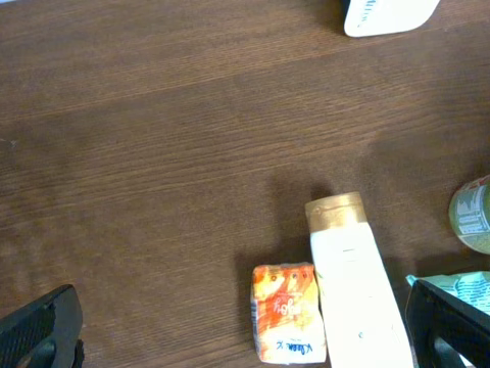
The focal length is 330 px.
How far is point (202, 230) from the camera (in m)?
0.308
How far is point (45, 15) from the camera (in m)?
0.362
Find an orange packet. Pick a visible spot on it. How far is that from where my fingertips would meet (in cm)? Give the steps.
Where the fingertips would meet: pixel (243, 302), depth ≈ 9.5 cm
Orange packet: pixel (287, 318), depth ≈ 26.3 cm
Forward = object depth - fingertip depth = 26.3 - 9.5 = 16.8 cm
Right of the fingertips ≈ 3.3 cm
Down from the fingertips ≈ 7.2 cm
Total distance = sqrt(forward^2 + right^2 + down^2) = sqrt(16.8^2 + 3.3^2 + 7.2^2) = 18.6 cm
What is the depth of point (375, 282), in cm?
25.7
